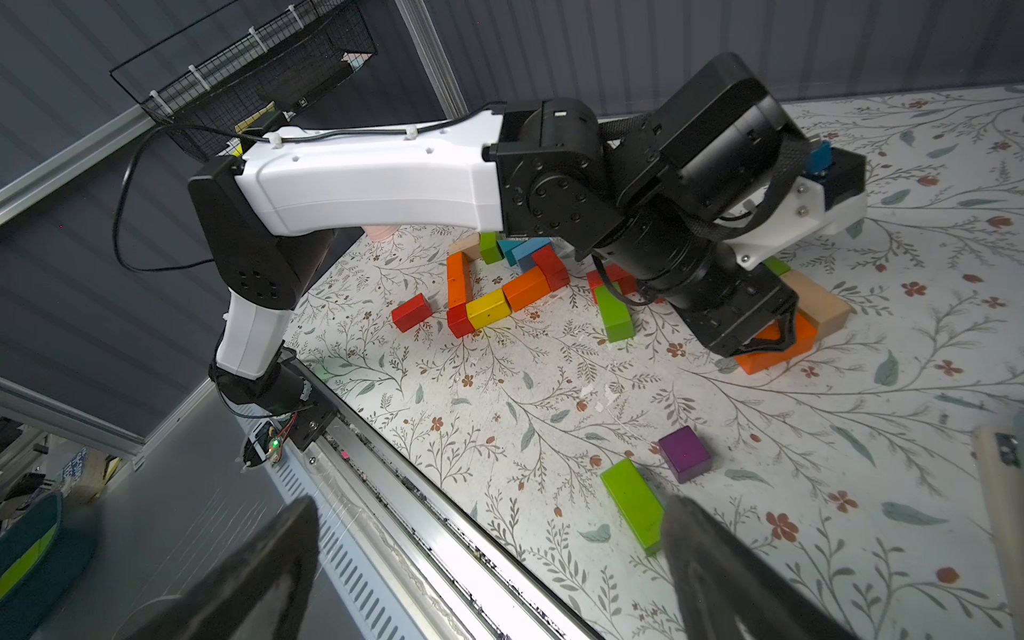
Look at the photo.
Q1. For this photo, is the orange brick near (528, 287) or the purple cube near (688, 458) closer to the camera?
A1. the purple cube

Q2. Work out which of the tan block near (823, 308) and the green brick near (492, 247) is closer to the camera.
A2. the tan block

Q3. What's the range from the camera to the green block near (634, 498)?
A3. around 29 cm

Q4. In this image, is the purple cube near (688, 458) narrower than 2 cm? Write 1 for yes and 0 for no.
A4. 0

